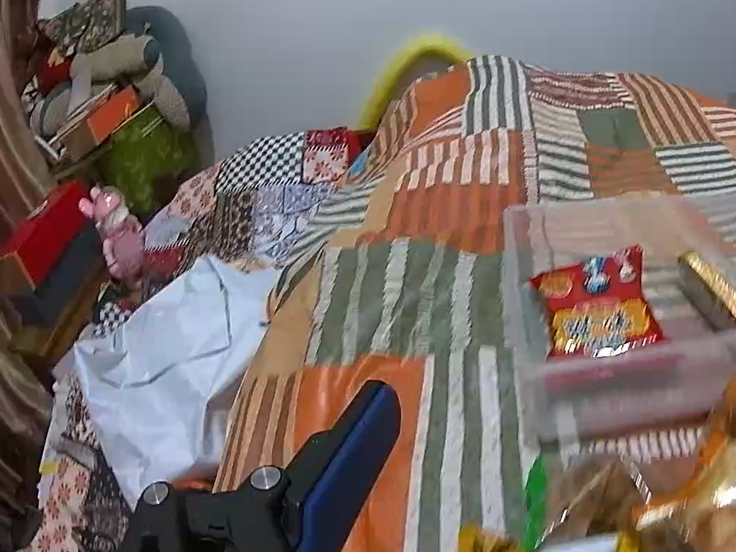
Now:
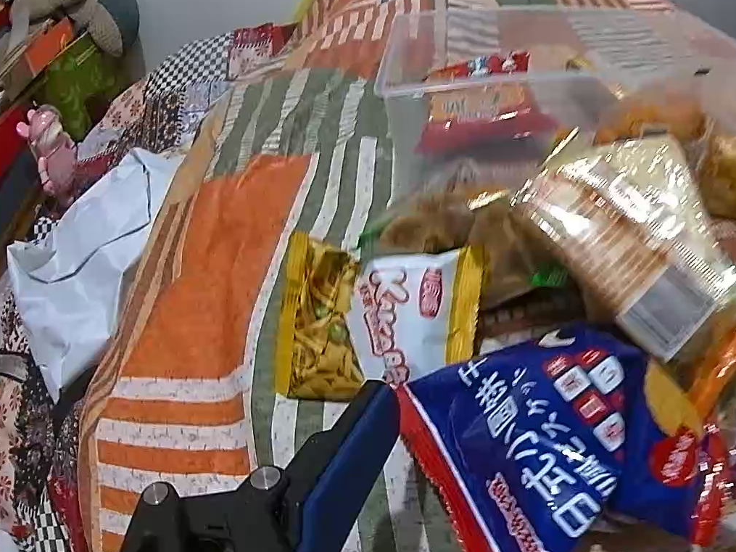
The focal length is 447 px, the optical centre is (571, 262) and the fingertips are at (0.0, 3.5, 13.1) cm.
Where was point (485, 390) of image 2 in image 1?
out of view
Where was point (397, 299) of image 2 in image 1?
out of view
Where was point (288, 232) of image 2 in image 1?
[419, 460]
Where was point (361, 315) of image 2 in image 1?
out of view
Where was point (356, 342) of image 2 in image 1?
out of view
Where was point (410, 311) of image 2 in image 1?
out of view
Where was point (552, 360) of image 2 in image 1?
out of view
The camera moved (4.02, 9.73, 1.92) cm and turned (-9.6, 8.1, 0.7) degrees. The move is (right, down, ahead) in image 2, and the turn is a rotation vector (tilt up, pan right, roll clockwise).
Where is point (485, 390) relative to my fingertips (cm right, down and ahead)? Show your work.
Match in image 1: out of view, so can't triangulate
Depth by eye ≈ 12.2 cm
Right of the camera ≈ -2.4 cm
Down from the camera ≈ 3.7 cm
Offset = (right, down, depth) - fingertips = (-2.4, 3.7, 12.2) - (0.0, 3.5, 13.1) = (-2.4, 0.2, -0.9) cm
Between the fingers? maybe
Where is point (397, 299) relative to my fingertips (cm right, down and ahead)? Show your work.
Match in image 1: out of view, so can't triangulate
Depth by eye ≈ 15.6 cm
Right of the camera ≈ -6.4 cm
Down from the camera ≈ 1.4 cm
Offset = (right, down, depth) - fingertips = (-6.4, 1.4, 15.6) - (0.0, 3.5, 13.1) = (-6.4, -2.1, 2.5) cm
Between the fingers? no
